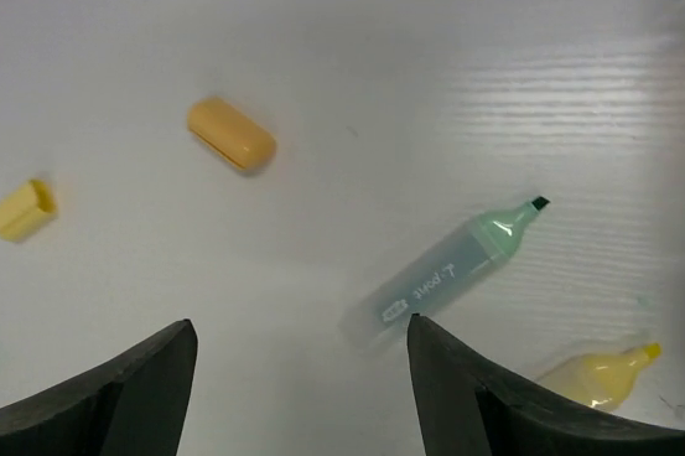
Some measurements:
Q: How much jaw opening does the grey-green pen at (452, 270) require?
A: 2.4 centimeters
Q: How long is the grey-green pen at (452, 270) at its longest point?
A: 10.5 centimeters
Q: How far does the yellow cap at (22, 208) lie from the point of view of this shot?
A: 27.9 centimeters
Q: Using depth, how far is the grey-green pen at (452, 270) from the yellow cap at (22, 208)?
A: 24.0 centimeters
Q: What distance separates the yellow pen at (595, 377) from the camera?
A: 19.2 centimeters
